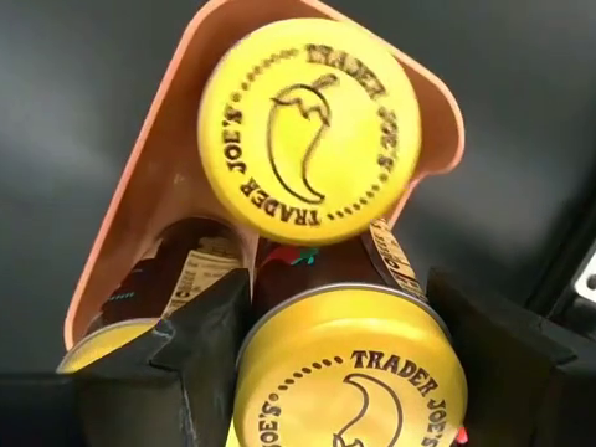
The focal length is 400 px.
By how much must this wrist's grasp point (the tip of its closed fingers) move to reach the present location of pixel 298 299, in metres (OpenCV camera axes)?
(-0.014, -0.004, -0.030)

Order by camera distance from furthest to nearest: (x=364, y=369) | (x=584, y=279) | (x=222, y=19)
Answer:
(x=584, y=279) → (x=222, y=19) → (x=364, y=369)

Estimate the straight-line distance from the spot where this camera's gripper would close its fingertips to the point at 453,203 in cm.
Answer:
13.2

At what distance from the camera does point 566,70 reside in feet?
0.676

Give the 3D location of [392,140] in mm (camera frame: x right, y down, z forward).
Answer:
(21, -18, 87)

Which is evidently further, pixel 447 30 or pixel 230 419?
pixel 447 30

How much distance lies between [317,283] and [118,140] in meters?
0.140

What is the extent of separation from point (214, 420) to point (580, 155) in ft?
0.786

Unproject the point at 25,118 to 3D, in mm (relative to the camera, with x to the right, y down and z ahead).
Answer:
(-116, -45, 175)

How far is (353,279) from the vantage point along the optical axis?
81 mm

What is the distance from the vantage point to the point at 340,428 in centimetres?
7.7

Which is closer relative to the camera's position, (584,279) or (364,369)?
(364,369)

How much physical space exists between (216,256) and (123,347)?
71 mm

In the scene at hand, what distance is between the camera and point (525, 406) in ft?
0.211

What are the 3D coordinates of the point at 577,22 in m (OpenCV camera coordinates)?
(0.143, -0.103, 0.200)

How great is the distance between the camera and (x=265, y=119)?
83mm

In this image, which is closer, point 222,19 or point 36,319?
point 222,19

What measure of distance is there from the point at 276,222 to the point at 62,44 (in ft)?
0.472

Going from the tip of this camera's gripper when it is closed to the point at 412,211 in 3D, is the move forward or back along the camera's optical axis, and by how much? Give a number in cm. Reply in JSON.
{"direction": "forward", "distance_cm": 10.5}

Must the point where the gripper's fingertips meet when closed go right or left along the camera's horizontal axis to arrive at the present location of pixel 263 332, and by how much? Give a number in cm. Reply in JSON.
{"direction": "left", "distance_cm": 2.1}

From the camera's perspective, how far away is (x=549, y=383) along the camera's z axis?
0.059 m

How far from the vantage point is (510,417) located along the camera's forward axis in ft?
0.225

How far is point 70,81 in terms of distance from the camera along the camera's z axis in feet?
0.569

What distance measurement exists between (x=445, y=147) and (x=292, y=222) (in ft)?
0.276

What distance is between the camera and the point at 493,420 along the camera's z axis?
0.242 feet

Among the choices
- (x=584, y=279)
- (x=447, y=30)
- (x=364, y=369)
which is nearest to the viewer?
(x=364, y=369)

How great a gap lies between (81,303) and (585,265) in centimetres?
25.0
